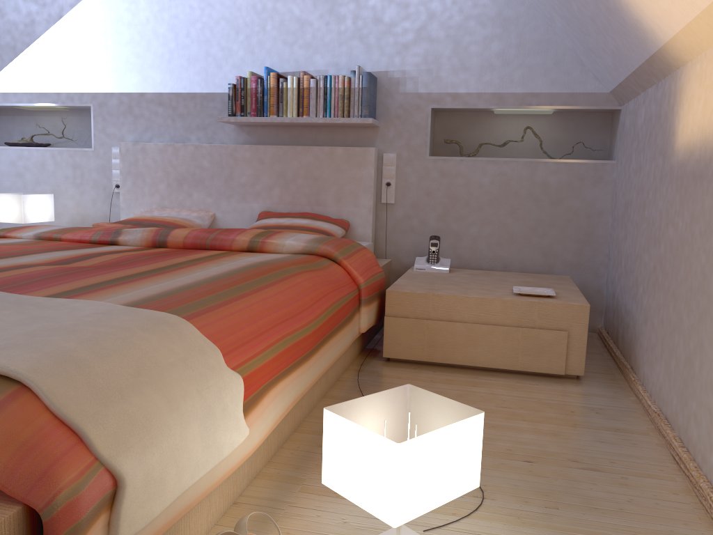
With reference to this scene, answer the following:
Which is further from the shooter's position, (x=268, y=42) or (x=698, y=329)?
(x=268, y=42)

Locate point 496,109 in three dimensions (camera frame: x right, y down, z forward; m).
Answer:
(0.81, -0.91, 3.56)

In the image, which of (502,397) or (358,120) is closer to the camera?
(502,397)

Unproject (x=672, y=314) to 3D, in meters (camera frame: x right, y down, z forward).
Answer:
(1.07, 0.16, 2.08)

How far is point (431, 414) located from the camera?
1.43 m

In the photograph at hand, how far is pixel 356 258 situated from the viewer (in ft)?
8.79

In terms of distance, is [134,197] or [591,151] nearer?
[591,151]

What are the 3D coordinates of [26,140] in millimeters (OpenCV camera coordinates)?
(-2301, -887, 4309)

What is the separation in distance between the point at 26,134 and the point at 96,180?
903 mm

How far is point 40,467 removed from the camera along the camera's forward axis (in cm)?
85

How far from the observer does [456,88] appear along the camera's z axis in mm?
3465

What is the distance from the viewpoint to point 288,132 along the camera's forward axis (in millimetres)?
3724

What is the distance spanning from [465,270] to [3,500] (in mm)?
2817

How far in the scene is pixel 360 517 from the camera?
1498 mm

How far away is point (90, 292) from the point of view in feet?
5.35

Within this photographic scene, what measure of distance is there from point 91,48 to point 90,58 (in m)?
0.07

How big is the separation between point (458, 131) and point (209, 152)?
1522 millimetres

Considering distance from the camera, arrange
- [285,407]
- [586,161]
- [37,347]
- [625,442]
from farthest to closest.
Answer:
[586,161] → [625,442] → [285,407] → [37,347]

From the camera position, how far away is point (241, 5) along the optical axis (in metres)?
3.69

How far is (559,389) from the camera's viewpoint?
2.49 meters

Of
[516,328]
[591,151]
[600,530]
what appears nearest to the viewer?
[600,530]

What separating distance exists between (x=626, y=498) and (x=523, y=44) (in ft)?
8.25

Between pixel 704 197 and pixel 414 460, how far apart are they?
126 cm
